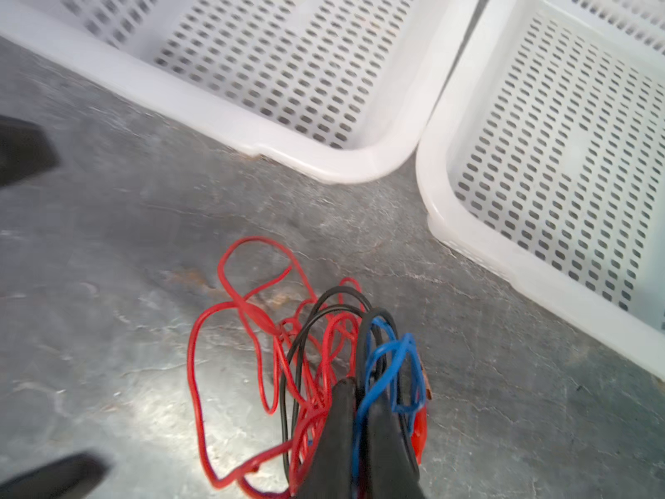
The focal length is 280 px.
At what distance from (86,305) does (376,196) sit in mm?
219

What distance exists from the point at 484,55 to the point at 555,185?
0.510 ft

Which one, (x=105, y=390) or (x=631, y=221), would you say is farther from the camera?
(x=631, y=221)

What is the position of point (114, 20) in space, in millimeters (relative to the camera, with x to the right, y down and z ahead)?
(-161, -159, 217)

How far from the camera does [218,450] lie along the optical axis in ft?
0.633

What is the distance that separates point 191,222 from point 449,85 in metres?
0.194

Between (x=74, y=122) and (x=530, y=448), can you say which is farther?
(x=74, y=122)

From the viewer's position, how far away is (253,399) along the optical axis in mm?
199

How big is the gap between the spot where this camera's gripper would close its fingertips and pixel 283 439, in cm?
12.6

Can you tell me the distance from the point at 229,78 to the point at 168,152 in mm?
75

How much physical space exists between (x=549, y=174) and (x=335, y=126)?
0.191 meters

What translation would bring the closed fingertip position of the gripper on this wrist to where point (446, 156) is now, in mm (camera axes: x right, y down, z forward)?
(44, -86, 26)

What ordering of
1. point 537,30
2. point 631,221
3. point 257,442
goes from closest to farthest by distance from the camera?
point 257,442 → point 631,221 → point 537,30

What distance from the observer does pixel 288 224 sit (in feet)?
0.729

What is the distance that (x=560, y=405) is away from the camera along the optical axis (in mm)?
202

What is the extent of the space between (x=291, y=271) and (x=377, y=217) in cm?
7.9

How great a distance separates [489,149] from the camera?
231mm

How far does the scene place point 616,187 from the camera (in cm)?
23.3

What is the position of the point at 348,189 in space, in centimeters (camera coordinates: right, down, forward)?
(1.4, -4.6, 22.8)

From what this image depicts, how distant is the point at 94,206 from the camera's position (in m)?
0.221

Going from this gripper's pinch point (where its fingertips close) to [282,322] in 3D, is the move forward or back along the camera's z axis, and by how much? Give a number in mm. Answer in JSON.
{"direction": "forward", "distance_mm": 109}

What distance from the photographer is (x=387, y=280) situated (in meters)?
0.216

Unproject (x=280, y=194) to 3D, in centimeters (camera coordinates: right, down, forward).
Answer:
(-4.0, -4.1, 22.7)

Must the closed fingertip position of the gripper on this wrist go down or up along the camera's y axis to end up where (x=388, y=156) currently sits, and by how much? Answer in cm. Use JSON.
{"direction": "up", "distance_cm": 8.5}

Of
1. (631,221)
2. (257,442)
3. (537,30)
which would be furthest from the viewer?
(537,30)

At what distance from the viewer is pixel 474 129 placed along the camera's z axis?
23.4cm

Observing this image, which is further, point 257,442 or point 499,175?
point 499,175
